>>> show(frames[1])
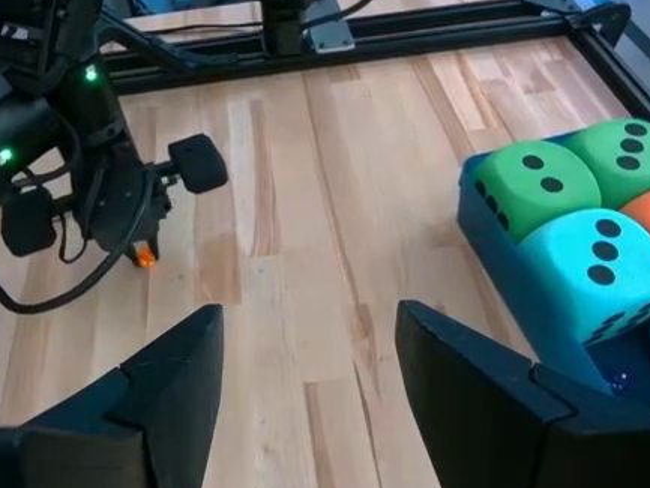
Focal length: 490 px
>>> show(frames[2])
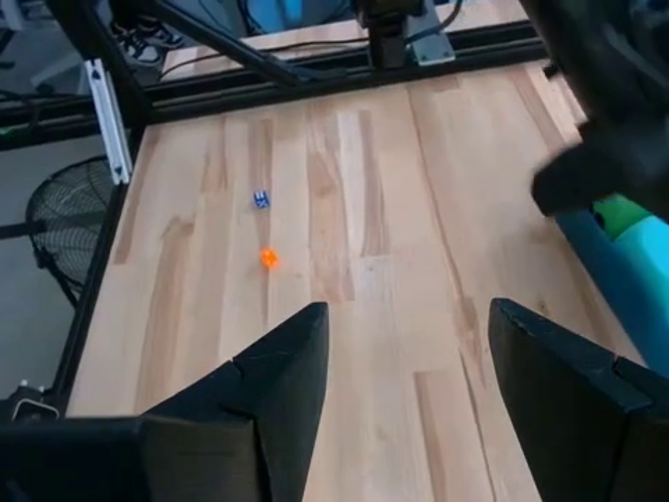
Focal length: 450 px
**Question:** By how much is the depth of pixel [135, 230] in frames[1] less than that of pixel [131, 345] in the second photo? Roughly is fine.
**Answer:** 5 inches

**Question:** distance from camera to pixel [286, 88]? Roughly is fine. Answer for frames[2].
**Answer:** 25 inches

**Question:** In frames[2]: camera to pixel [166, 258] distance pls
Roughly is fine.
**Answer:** 20 inches

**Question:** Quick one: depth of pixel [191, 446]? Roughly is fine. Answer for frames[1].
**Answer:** 3 inches

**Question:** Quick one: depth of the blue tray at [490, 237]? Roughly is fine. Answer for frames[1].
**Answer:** 17 inches

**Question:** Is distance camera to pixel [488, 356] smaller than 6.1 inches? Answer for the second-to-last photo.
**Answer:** yep

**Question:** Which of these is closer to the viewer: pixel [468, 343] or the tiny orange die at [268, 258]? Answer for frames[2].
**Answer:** pixel [468, 343]

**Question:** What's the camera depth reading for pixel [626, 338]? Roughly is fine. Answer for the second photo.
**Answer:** 15 inches

